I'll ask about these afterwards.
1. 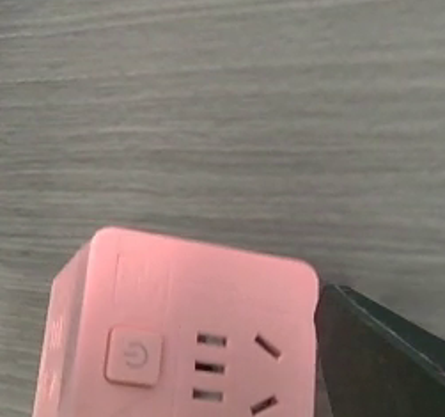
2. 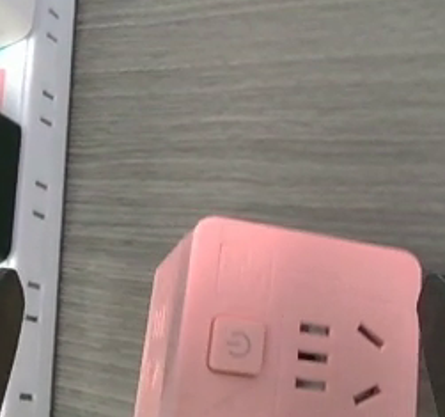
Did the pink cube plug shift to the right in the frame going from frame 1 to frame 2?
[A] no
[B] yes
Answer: B
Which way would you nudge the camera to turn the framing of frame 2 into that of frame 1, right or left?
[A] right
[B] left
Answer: A
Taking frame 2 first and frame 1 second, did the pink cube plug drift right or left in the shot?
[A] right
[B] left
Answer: B
